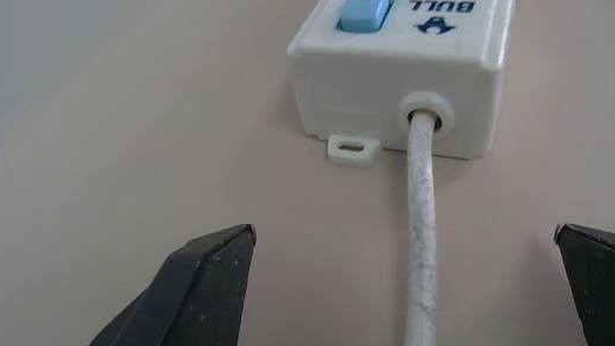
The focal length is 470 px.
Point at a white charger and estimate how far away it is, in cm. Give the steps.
Location: (405, 34)
Edge pixels: (291, 44), (506, 44)
Size in the image = 506 - 291 = 215 px
Actual size: about 5.7 cm
Depth = focal length * actual size / size in the image = 470 * 5.7 / 215 = 12.5 cm
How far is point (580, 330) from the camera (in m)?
0.10
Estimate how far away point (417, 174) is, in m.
0.12
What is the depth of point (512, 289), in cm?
11.2
